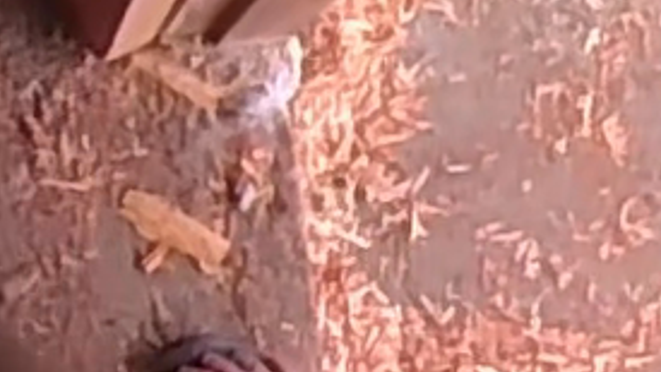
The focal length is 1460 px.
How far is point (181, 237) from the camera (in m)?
1.263
